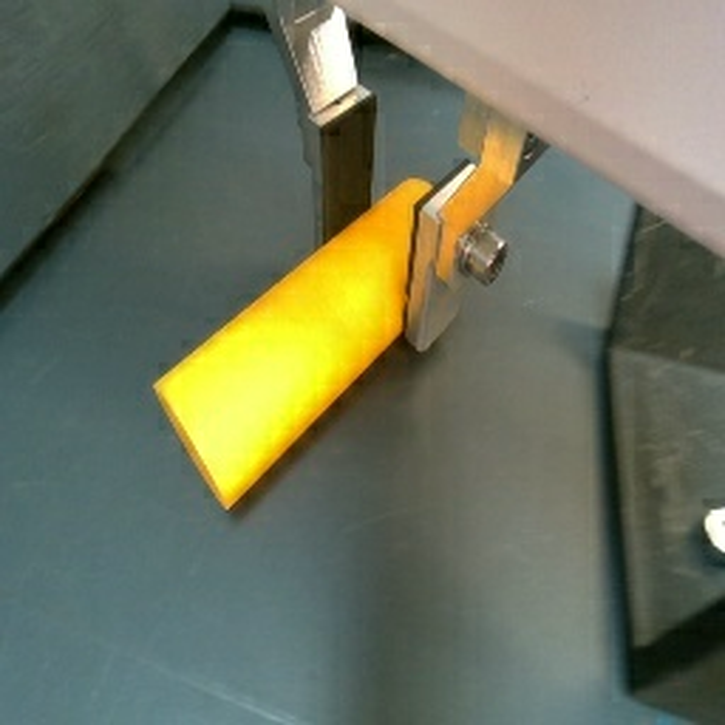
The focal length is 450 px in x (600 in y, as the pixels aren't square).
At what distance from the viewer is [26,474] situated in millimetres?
127

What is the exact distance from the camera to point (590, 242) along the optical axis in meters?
0.177

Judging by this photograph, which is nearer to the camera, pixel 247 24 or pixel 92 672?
pixel 92 672

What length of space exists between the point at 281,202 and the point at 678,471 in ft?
0.510

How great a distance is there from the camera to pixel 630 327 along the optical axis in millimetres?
140

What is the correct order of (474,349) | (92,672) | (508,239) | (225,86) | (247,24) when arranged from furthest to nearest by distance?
1. (247,24)
2. (225,86)
3. (508,239)
4. (474,349)
5. (92,672)

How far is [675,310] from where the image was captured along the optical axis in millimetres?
137

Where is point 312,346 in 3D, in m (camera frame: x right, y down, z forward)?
(-0.012, -0.004, 0.129)

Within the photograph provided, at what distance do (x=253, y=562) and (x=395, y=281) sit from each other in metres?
0.076

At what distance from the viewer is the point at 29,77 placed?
0.171m

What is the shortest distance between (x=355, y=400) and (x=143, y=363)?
7.1 cm

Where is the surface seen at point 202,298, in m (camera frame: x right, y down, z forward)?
(-0.055, -0.018, 0.160)

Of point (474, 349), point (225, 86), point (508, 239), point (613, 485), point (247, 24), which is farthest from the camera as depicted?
point (247, 24)

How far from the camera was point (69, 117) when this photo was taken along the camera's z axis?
7.09 inches

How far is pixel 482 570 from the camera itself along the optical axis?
4.54 inches

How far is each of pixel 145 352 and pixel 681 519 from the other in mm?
162

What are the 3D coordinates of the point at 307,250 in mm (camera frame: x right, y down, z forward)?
(-18, -34, 173)

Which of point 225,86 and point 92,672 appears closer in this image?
point 92,672

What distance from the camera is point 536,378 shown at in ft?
0.476

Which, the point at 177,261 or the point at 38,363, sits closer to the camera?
the point at 38,363

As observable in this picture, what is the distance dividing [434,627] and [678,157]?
89mm

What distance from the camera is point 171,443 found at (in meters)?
0.132

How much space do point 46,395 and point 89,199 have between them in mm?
78
